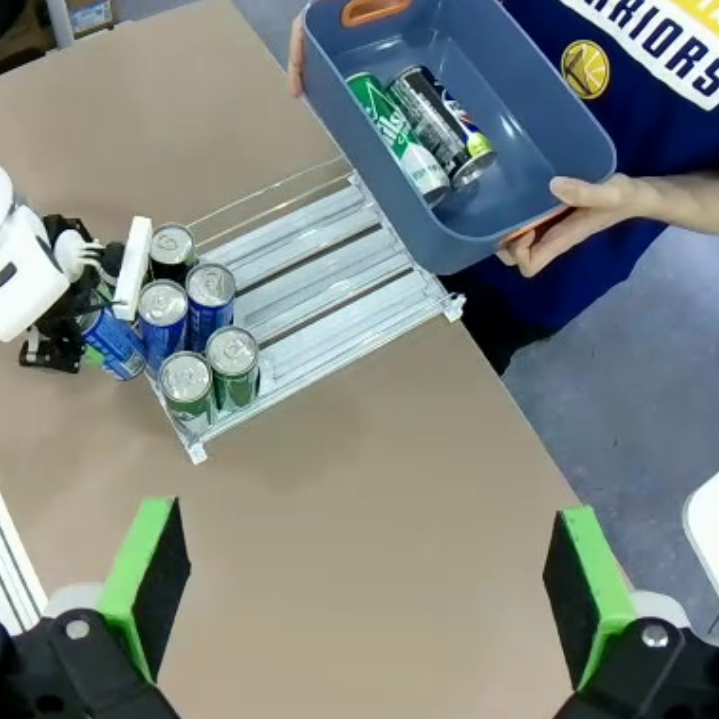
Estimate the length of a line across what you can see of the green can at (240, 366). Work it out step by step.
Real span ≈ 4.6 cm
Opposite edges: (213, 372), (259, 362)
Span in pixels = √((259 - 213)² + (372 - 362)²) = 47 px
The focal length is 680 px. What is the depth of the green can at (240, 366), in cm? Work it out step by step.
Depth = focal length × real span / span in pixels = 680 × 4.6 / 47 = 66.6 cm
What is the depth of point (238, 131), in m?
0.934
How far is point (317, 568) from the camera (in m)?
0.719
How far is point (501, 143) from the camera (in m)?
0.645
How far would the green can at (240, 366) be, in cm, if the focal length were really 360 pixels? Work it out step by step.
Depth = focal length × real span / span in pixels = 360 × 4.6 / 47 = 35.2 cm
